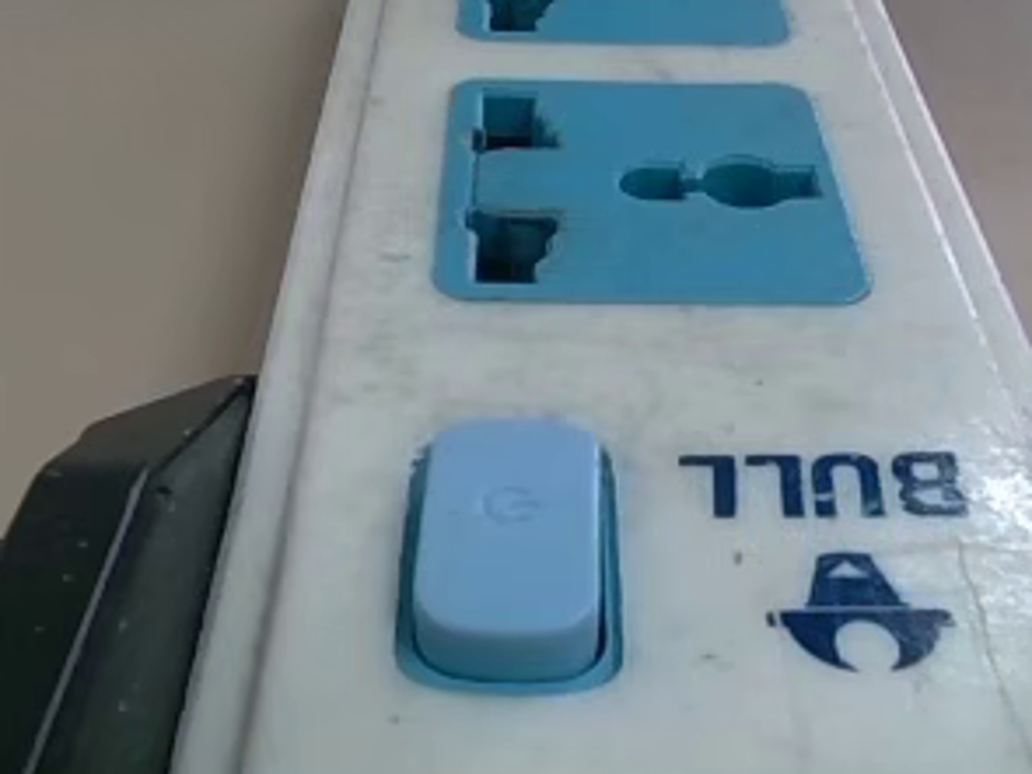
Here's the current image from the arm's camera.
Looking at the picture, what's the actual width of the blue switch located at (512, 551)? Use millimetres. 13
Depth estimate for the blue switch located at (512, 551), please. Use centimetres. 8.0
